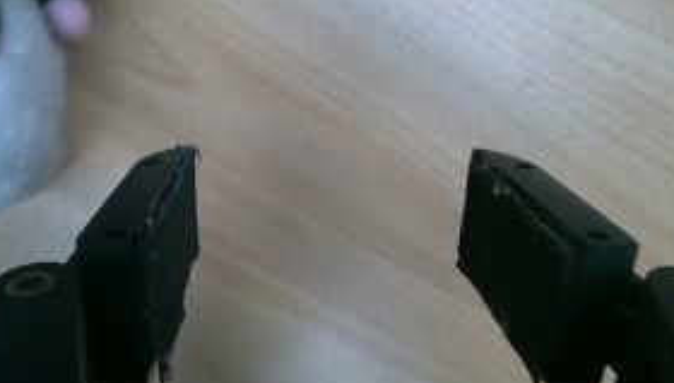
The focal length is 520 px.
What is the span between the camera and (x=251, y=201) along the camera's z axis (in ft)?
0.463

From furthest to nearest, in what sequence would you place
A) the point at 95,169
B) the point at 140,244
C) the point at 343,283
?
1. the point at 343,283
2. the point at 95,169
3. the point at 140,244

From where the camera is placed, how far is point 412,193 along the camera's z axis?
15.1 cm

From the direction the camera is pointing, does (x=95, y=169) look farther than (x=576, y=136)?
No

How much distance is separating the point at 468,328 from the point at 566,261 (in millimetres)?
93

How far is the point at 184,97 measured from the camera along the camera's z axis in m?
0.133

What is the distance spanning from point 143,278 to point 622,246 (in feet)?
0.211

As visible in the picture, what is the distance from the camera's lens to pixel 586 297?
7.6 cm

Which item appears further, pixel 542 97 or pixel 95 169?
pixel 542 97

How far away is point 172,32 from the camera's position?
0.130 metres

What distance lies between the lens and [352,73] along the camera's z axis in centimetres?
14.2

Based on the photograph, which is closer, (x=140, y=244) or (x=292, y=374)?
(x=140, y=244)

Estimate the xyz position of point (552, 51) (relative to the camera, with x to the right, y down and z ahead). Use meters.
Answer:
(0.061, -0.040, 0.154)

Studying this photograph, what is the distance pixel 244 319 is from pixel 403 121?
0.071 metres

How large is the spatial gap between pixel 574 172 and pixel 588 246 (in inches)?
3.79

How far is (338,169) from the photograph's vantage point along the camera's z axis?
0.145m

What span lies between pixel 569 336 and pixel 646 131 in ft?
0.368

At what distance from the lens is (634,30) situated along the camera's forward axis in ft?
0.519

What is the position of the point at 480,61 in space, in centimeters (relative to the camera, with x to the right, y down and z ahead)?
(4.0, -3.7, 14.9)

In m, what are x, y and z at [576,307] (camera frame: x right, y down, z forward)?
(0.033, 0.016, 0.076)

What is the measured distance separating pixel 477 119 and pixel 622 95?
0.149 ft

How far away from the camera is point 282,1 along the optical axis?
5.30 inches

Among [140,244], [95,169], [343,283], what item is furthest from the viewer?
[343,283]
